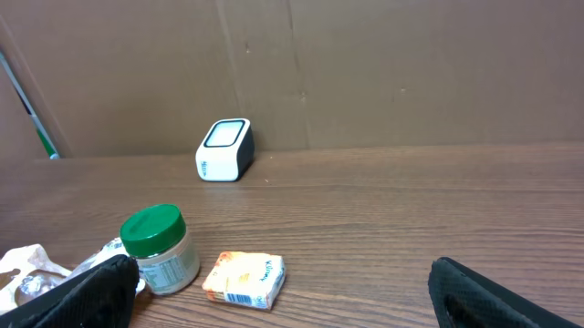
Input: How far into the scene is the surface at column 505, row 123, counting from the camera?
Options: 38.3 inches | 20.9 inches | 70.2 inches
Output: 20.9 inches
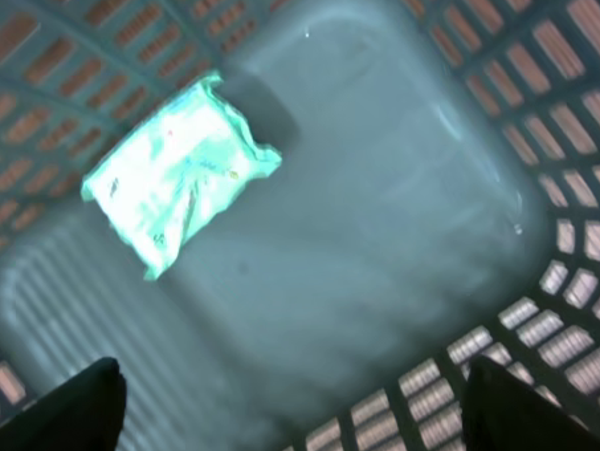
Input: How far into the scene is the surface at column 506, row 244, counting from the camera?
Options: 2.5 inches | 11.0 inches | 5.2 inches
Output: 11.0 inches
